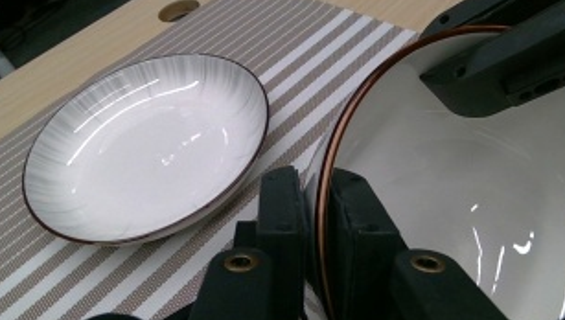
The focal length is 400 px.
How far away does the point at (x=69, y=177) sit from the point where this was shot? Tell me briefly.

Along the camera's viewing axis, the point at (x=69, y=177) is 0.297m out.

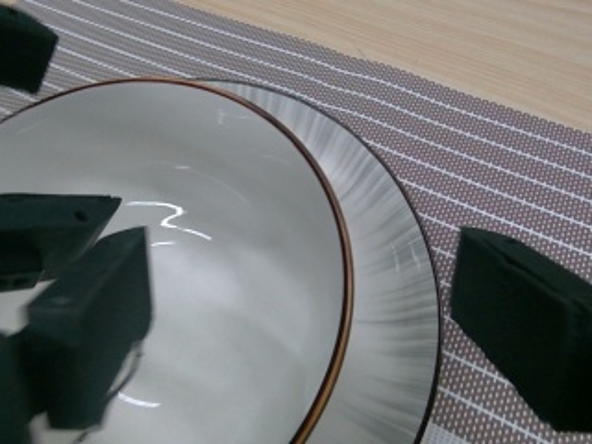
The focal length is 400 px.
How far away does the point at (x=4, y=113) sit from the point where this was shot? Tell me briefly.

Along the camera's viewing axis, the point at (x=4, y=113) is 0.206m out.

